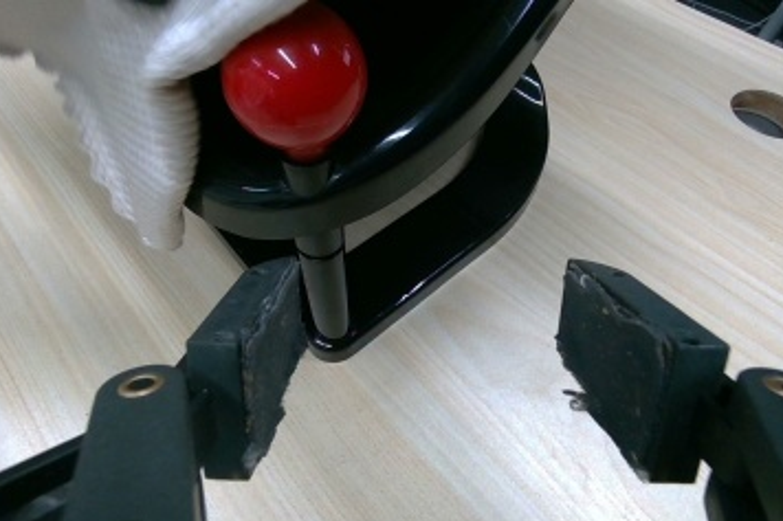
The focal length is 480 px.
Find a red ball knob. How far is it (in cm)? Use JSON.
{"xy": [293, 71], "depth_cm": 10.1}
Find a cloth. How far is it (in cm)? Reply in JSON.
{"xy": [126, 49], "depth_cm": 11.8}
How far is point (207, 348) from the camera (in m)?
0.07
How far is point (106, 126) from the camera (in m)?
0.14
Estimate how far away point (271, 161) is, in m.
0.13
